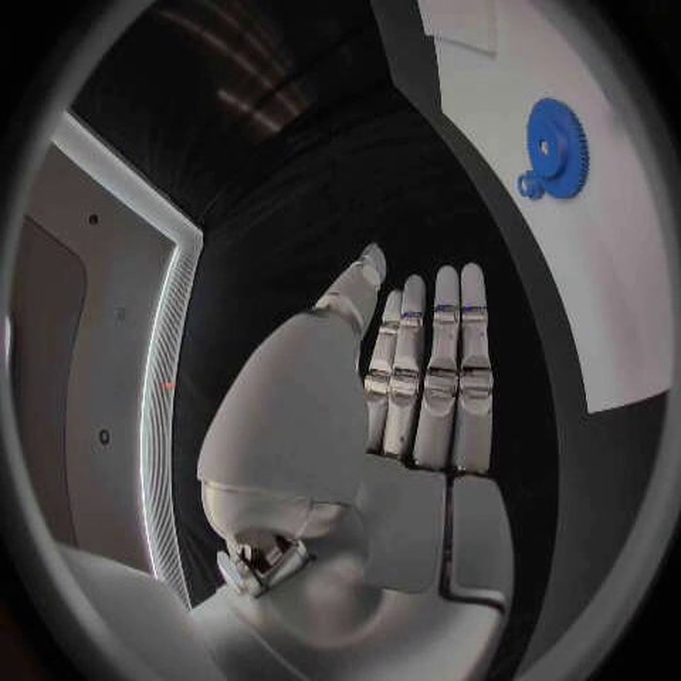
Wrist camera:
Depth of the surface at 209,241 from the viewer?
Approx. 131.4 centimetres
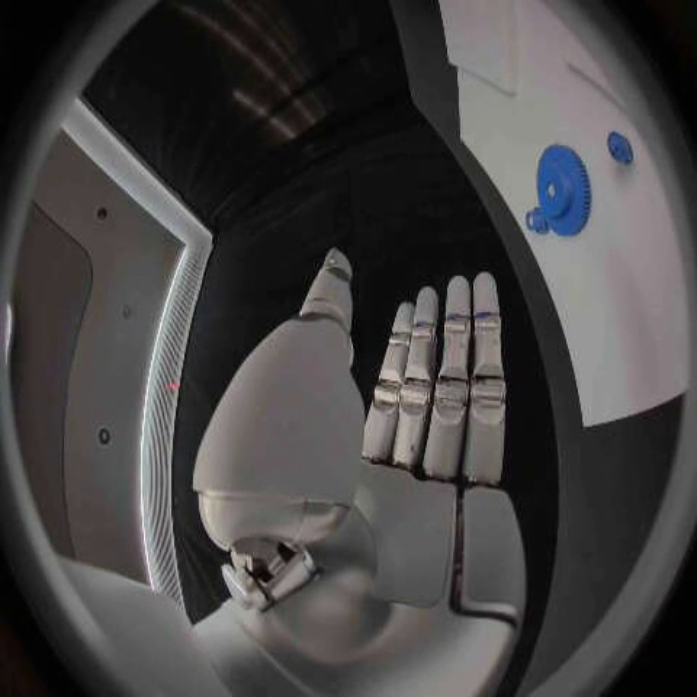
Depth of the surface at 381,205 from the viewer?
Approx. 80.5 centimetres
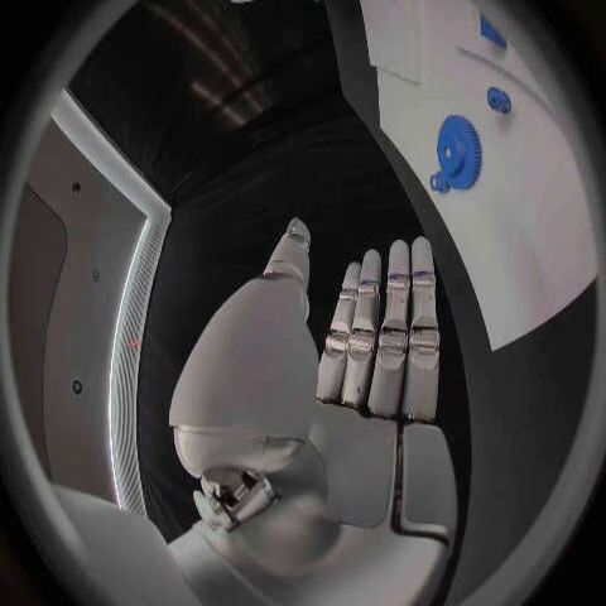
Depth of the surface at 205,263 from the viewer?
Approx. 93.0 centimetres
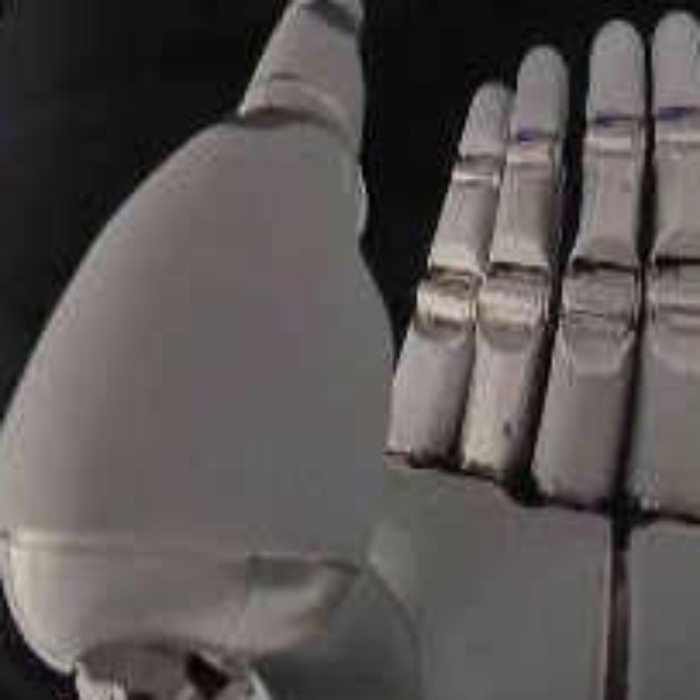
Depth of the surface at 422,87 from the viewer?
Approx. 62.0 centimetres
